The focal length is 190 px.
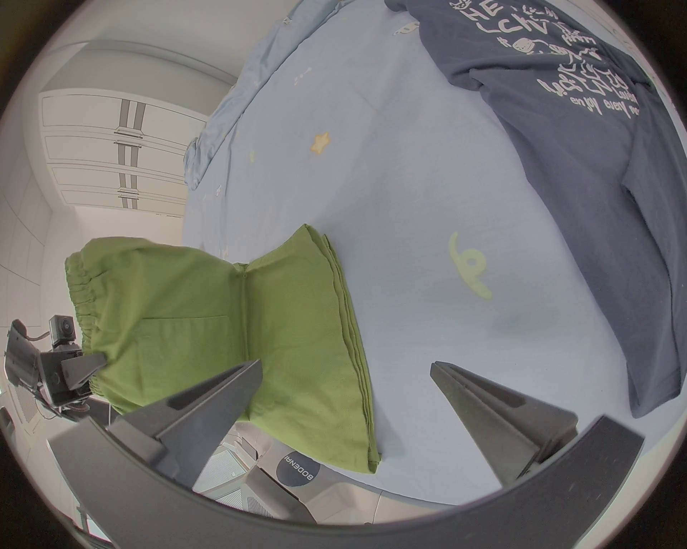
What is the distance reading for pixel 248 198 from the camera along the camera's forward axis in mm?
329

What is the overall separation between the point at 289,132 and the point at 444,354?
373 mm

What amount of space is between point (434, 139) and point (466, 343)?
16.9 cm

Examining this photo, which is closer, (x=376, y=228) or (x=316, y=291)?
(x=376, y=228)

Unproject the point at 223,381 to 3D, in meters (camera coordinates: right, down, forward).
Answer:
(-0.050, 0.044, 0.062)

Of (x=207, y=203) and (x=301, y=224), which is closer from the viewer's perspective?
(x=301, y=224)

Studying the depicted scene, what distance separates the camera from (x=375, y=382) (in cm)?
15.9

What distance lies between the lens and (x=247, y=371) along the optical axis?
77 millimetres

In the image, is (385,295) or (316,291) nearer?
(385,295)

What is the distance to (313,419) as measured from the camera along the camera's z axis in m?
0.187

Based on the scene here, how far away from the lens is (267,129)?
0.310 metres

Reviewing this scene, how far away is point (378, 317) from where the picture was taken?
0.528ft

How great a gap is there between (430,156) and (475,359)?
0.546 feet

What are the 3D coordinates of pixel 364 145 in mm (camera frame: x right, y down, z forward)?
(23, -139, 172)

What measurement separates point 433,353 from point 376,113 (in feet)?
0.802

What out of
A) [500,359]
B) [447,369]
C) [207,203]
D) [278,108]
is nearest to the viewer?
[447,369]

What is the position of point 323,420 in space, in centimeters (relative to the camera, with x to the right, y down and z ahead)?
(-2.2, 16.7, 17.9)

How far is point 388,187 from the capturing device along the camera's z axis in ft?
0.514

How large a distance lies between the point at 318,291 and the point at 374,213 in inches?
3.82

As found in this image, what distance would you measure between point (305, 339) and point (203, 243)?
59.9 centimetres

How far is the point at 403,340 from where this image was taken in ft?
0.479

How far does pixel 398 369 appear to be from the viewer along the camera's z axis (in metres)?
0.147

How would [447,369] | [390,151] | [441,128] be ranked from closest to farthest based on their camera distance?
[447,369]
[441,128]
[390,151]
